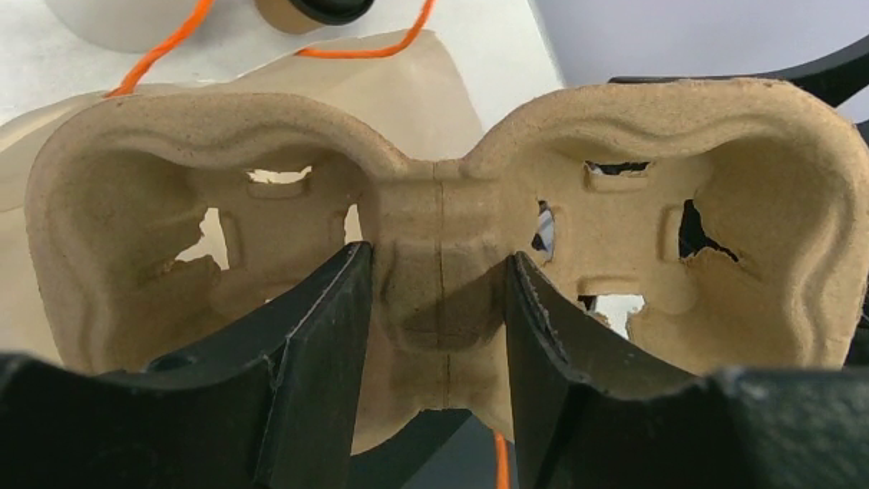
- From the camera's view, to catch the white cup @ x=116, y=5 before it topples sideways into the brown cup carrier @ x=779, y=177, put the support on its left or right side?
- Right
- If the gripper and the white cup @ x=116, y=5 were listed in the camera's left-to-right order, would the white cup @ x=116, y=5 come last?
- No
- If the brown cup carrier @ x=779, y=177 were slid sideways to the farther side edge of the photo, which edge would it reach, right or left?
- Left
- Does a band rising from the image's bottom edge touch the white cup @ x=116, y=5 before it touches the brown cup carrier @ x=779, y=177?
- No
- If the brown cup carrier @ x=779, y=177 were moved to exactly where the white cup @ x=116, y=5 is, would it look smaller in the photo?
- Yes
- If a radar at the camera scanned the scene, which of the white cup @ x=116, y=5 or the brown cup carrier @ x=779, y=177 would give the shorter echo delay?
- The brown cup carrier
